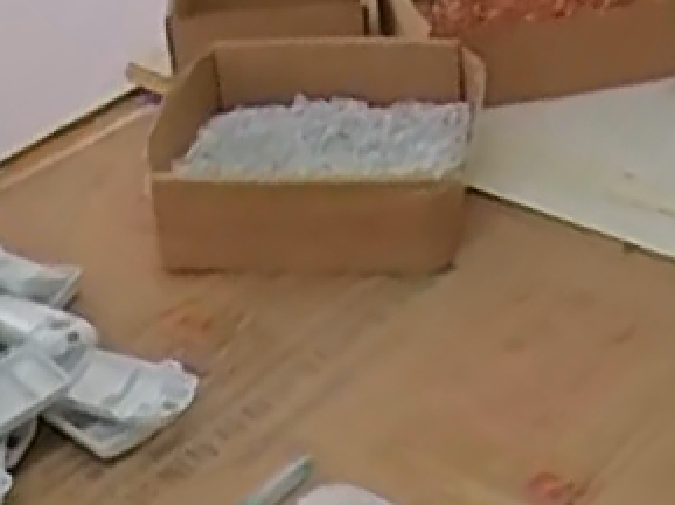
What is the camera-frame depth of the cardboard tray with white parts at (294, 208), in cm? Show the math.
Opposite edges: (148, 172), (461, 172)
Actual size across the view ≈ 21.8 cm
Apparent size = 461 - 148 = 313 px
Focal length ≈ 1380 px
Distance from the camera = focal length · actual size / apparent size = 1380 · 21.8 / 313 = 96.1 cm
